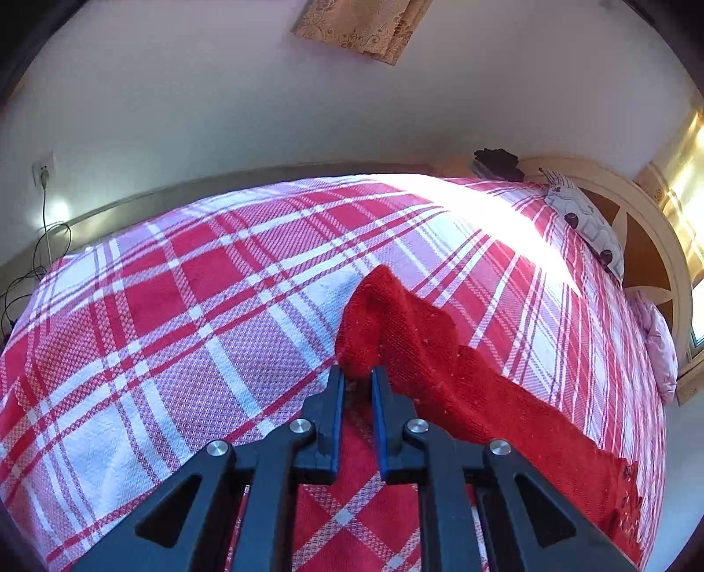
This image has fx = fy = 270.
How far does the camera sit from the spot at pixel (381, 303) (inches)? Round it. 6 in
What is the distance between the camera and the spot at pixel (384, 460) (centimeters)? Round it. 7 cm
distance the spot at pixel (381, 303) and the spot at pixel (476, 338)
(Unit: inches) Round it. 4 in
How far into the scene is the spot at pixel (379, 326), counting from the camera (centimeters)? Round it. 15 cm
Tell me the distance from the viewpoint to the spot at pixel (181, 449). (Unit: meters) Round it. 0.09 m
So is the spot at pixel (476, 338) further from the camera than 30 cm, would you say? No
